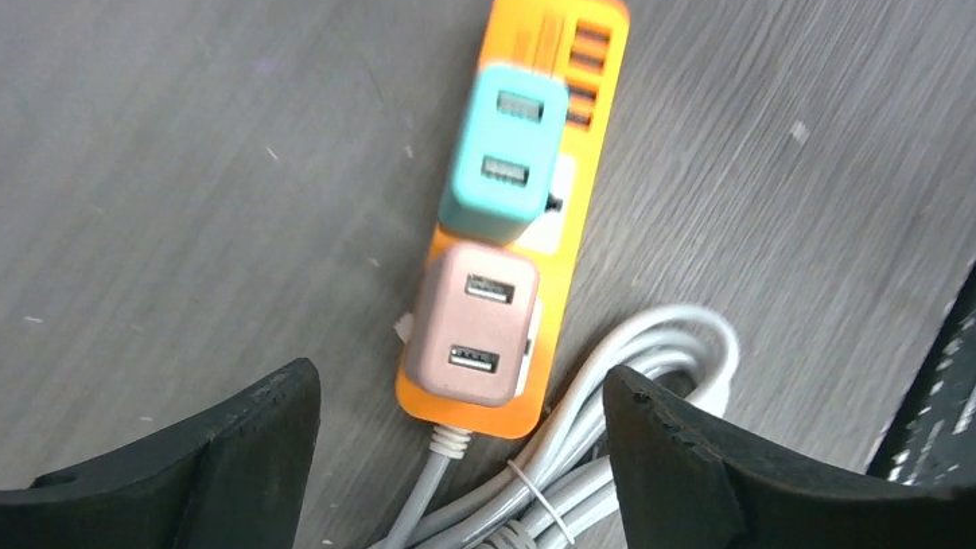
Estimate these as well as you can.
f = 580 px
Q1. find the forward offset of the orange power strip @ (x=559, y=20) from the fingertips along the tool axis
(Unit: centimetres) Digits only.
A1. 12.3

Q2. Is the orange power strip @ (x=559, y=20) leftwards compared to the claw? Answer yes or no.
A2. no

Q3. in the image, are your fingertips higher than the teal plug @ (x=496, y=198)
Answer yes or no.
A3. no

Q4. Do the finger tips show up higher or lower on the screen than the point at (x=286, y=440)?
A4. higher

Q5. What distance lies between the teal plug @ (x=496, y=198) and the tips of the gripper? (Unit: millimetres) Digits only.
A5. 46

